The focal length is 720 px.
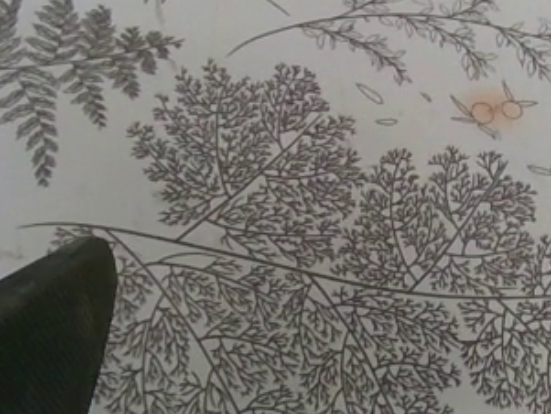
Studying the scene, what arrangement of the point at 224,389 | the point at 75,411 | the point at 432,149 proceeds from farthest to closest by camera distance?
the point at 432,149 → the point at 224,389 → the point at 75,411

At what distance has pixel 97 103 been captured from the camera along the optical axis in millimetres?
198

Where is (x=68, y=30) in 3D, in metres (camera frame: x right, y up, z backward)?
(-0.058, 0.050, -0.203)

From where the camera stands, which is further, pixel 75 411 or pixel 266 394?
pixel 266 394

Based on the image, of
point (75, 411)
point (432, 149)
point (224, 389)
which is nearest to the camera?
point (75, 411)

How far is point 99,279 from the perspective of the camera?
0.465 ft

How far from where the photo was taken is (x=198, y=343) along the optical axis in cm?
18.2

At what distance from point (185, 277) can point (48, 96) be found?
0.063m

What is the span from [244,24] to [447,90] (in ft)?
0.204

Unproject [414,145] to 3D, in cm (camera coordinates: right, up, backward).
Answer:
(3.9, 1.7, -19.9)

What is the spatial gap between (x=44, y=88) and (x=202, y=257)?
0.064 m

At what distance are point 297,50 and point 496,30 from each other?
0.062 metres

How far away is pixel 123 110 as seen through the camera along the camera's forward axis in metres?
0.198

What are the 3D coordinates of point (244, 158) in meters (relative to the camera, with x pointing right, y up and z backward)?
(-0.008, 0.013, -0.196)

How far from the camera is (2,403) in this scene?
99 millimetres

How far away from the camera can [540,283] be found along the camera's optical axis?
0.190 meters

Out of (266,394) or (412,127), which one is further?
(412,127)

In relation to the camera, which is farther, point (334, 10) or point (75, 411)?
point (334, 10)

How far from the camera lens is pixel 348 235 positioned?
0.191 m

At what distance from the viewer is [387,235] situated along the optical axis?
0.192 metres

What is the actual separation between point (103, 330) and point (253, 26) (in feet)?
0.336

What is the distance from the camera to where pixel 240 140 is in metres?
0.197

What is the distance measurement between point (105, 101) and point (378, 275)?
88 millimetres
